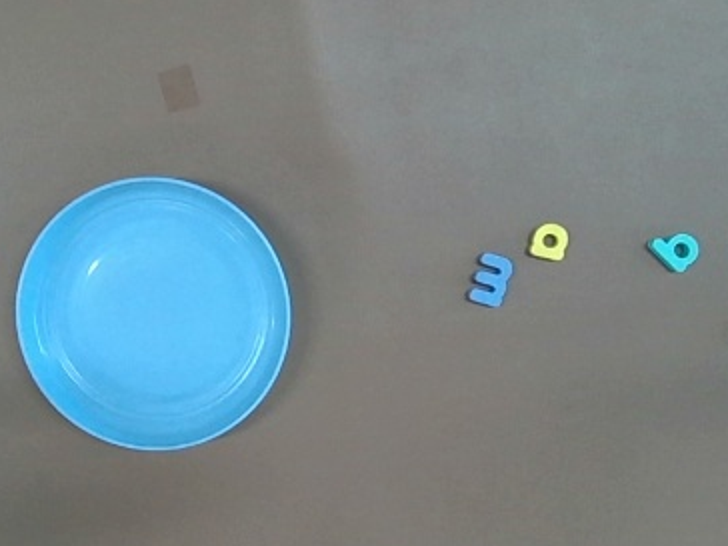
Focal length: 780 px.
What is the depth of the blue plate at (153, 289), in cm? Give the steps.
Actual span ≈ 19.6 cm
Edge pixels: (17, 314), (289, 314)
Span in pixels = 289 - 17 = 272 px
Distance from the camera = focal length · actual span / span in pixels = 780 · 19.6 / 272 = 56.2 cm
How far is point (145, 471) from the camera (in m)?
0.60
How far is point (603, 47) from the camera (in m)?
0.55
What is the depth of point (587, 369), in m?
0.58
